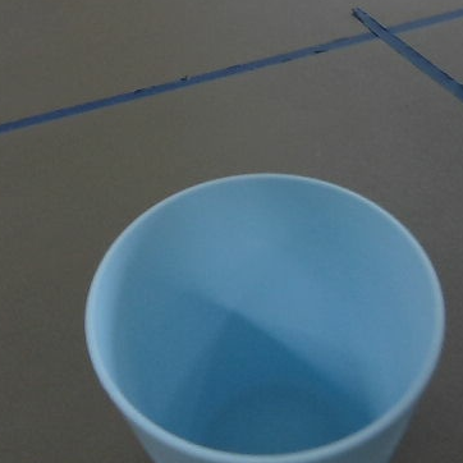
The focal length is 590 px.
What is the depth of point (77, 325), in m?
0.231
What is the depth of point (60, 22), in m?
0.452
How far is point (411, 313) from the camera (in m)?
0.144
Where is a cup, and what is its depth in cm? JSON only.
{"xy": [265, 320], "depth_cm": 18.4}
